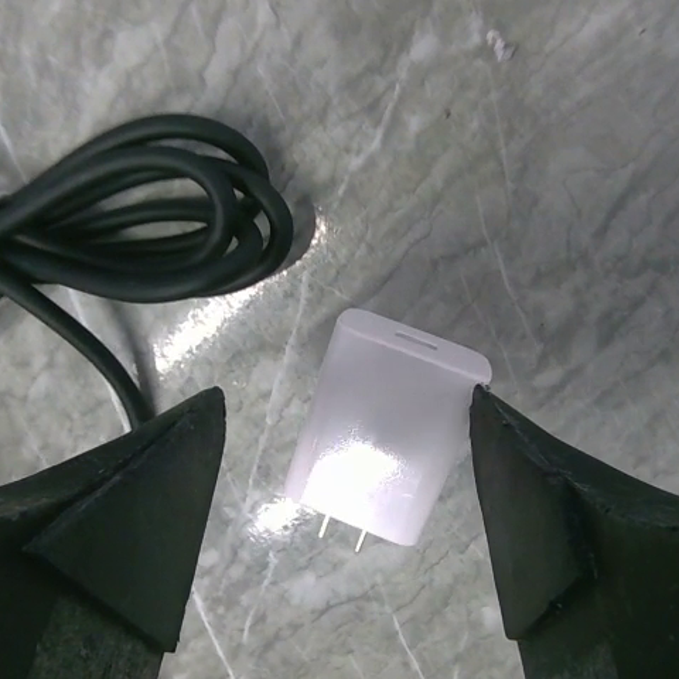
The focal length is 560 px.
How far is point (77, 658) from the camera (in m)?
0.079
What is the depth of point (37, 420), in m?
0.209
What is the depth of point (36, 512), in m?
0.071
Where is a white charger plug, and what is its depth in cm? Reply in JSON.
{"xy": [389, 425], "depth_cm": 15.6}
